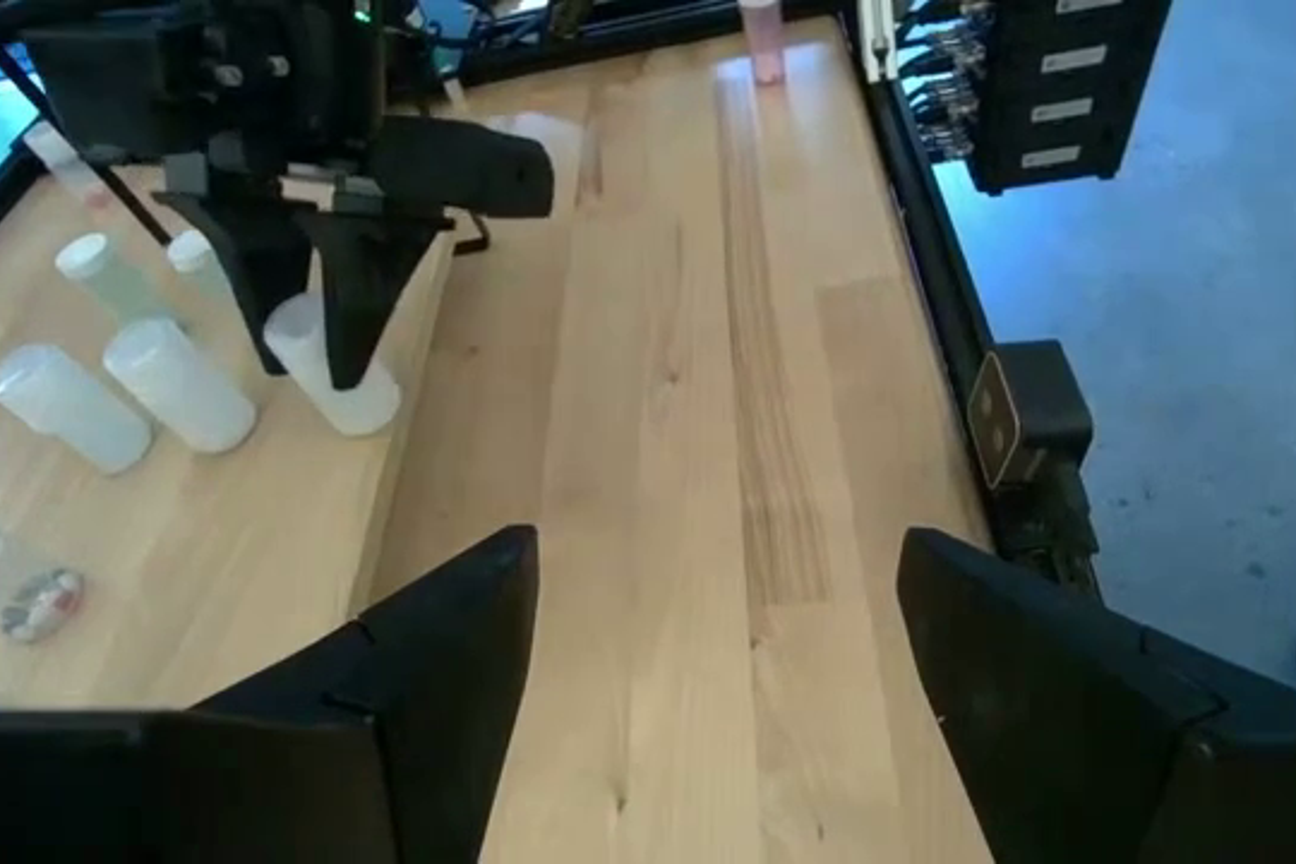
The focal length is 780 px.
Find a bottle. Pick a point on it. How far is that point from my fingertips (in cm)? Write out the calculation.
Where the fingertips would meet: at (720, 575), depth ~ 11.0 cm
Bottle: at (42, 382), depth ~ 33.1 cm
Forward = object depth - fingertip depth = 33.1 - 11.0 = 22.1 cm
Right of the fingertips ~ -27.1 cm
Down from the fingertips ~ -4.3 cm
Straight-line distance = sqrt(forward**2 + right**2 + down**2) = sqrt(22.1**2 + (-27.1)**2 + (-4.3)**2) = 35.2 cm
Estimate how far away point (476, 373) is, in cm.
42.6
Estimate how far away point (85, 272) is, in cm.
37.9
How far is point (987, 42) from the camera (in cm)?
59.7
